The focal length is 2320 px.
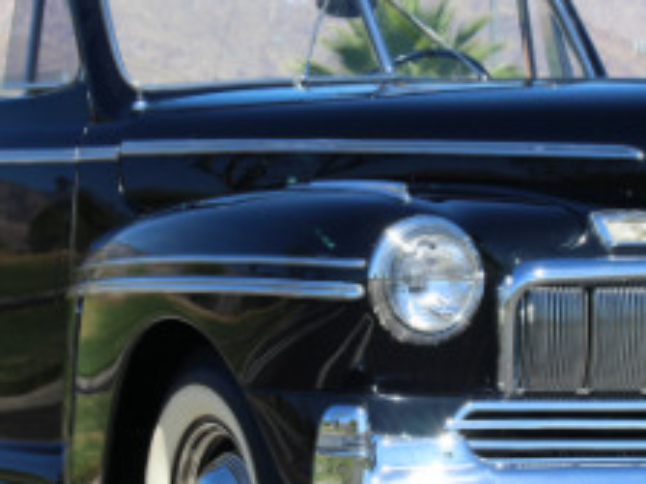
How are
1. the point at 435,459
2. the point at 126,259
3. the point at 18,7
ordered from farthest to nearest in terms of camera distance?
the point at 18,7
the point at 126,259
the point at 435,459

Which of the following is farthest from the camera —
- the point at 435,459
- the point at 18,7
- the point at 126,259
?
the point at 18,7

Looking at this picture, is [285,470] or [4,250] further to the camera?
[4,250]

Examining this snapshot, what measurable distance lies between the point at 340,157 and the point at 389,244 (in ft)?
2.46

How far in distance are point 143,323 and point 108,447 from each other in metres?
0.38

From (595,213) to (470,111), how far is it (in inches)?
23.4

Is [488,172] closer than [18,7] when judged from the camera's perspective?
Yes

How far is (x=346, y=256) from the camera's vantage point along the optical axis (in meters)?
5.10

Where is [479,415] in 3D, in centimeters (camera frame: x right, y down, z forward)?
(34, 38, 501)

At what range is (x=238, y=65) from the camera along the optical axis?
680cm

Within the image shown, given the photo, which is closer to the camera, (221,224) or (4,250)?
(221,224)

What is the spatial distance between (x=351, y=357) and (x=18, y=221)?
5.92 feet

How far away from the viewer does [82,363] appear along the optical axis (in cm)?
598

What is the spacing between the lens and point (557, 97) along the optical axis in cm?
584

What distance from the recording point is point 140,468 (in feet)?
19.8

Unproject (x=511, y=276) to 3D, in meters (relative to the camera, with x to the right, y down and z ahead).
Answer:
(0.42, 0.08, 5.13)

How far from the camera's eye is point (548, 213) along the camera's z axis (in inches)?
210

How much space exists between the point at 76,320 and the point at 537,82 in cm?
138

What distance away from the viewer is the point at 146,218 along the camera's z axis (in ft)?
19.4

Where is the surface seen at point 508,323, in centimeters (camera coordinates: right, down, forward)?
(41, 18, 509)

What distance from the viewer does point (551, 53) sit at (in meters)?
7.51

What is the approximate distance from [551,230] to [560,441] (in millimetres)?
510

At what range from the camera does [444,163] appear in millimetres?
5714
